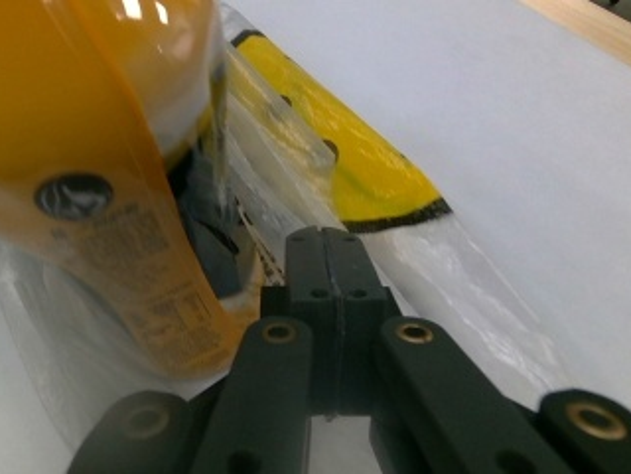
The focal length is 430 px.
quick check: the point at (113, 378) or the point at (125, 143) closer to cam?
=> the point at (125, 143)
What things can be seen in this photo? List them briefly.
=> Black gripper, orange package, clear plastic, yellow item with dark edge, white surface
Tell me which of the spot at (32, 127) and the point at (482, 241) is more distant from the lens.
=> the point at (482, 241)
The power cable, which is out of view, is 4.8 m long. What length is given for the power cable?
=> 4.8 m
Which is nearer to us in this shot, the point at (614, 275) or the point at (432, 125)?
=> the point at (614, 275)
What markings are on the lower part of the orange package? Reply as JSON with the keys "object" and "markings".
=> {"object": "orange package", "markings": ["dark oval", "small dark print"]}
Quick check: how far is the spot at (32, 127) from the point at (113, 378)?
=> about 0.123 metres
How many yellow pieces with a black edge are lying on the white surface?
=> There is one yellow piece with a black edge.
